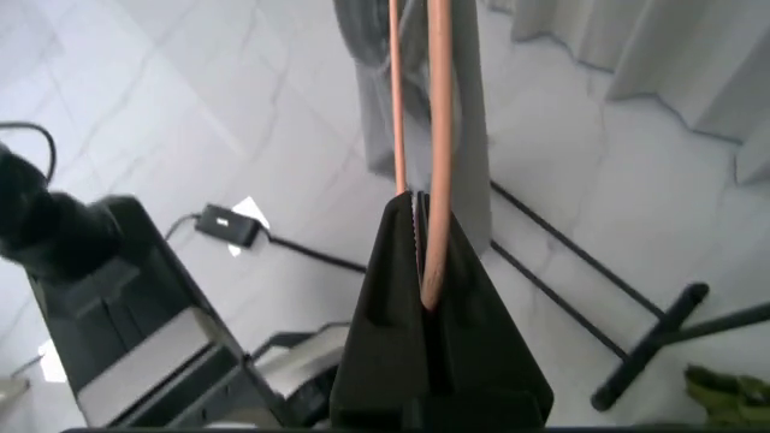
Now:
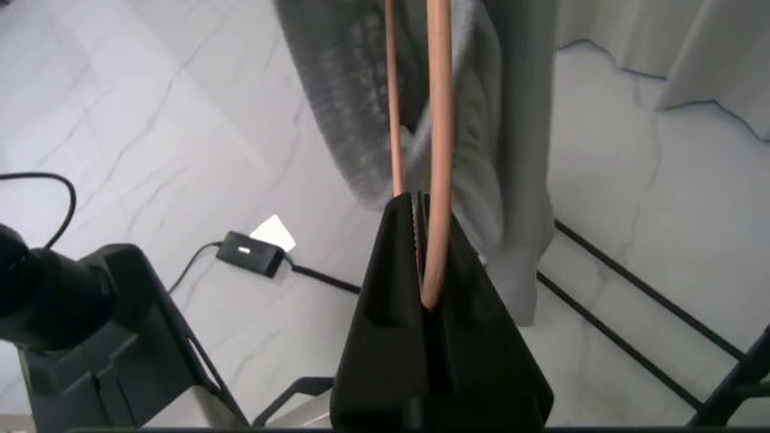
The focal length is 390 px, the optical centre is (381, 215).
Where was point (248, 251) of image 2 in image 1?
[226, 223]
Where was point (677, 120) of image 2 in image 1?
[623, 110]
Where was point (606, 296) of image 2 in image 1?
[554, 265]
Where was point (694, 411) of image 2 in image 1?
[621, 361]
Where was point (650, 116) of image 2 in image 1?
[599, 105]
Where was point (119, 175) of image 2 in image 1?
[94, 148]
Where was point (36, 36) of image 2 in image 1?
out of view
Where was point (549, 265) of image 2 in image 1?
[505, 237]
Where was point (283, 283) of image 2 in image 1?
[260, 253]
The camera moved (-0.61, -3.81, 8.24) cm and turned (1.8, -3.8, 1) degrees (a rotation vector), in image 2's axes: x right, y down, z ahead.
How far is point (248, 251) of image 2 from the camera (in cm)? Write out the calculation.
Same point in image 1: (226, 223)
Lens distortion: small
With the camera's turn undone = (226, 223) rotated by (-1.8, 3.8, -1) degrees = (255, 237)
Parallax in y = 237 - 251 = -14 px
Pixels from centre = 237 - 215 = 22 px
Depth = (focal length * move down - pixels from centre * move ahead) / parallax = (390 * (-3.81) - 22 * 8.24) / (-14) = (-1485.9 - 181.28) / (-14) = -1667.18 / (-14) = 119.1 cm
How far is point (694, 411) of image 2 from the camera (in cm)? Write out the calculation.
Same point in image 1: (621, 361)
Lens distortion: too large to triangulate
Estimated depth: about 79.3 cm
